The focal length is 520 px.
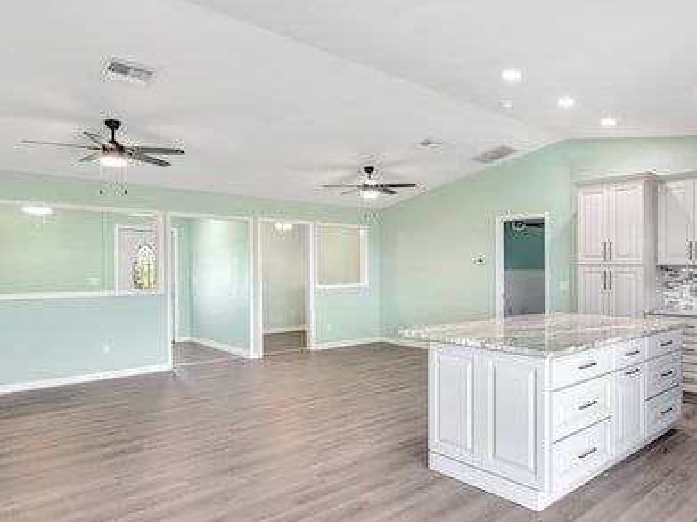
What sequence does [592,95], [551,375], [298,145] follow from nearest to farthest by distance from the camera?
1. [551,375]
2. [592,95]
3. [298,145]

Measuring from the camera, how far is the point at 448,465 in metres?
3.28

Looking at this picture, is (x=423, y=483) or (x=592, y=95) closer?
(x=423, y=483)

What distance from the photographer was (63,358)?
6.61 meters

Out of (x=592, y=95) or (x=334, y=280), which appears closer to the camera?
(x=592, y=95)

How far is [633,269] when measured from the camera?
16.6 feet

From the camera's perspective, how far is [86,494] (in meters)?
3.40

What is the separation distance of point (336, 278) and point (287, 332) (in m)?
2.10

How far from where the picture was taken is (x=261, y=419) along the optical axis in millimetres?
4810

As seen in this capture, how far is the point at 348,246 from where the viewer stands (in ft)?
31.8

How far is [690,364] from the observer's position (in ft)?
14.9

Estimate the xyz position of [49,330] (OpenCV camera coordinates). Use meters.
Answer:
(-3.35, 0.80, 6.53)

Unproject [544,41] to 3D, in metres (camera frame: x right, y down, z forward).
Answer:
(1.28, -1.43, 3.21)

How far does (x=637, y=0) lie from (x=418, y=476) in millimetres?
3048

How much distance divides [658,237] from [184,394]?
5364 mm

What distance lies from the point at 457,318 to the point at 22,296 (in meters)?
5.59

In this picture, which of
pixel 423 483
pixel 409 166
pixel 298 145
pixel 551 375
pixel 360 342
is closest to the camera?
pixel 551 375

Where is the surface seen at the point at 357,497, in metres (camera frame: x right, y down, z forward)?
(0.07, 1.40, 3.07)

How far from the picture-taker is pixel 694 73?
133 inches

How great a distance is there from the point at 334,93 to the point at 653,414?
3767 millimetres

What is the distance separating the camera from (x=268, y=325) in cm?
1091

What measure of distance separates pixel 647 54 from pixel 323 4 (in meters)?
2.11

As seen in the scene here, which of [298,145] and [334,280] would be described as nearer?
[298,145]
